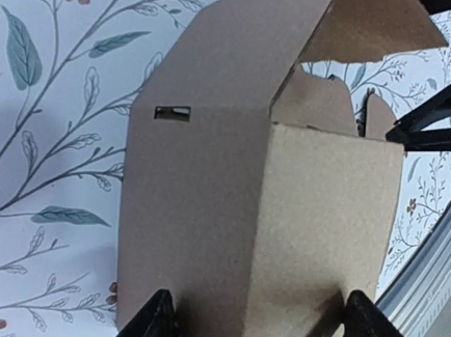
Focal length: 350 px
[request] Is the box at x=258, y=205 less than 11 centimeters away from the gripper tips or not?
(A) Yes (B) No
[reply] A
